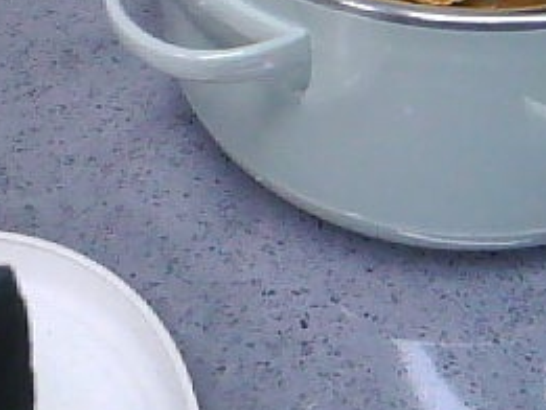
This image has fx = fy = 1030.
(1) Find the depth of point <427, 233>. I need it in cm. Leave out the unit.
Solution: 36.3
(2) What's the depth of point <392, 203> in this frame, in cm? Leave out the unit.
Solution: 35.6
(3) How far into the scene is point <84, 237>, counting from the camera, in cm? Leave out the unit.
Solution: 42.2
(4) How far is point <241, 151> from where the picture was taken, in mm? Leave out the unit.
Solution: 384
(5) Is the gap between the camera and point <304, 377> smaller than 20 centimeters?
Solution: No.
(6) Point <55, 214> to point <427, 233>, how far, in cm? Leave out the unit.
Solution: 15.6
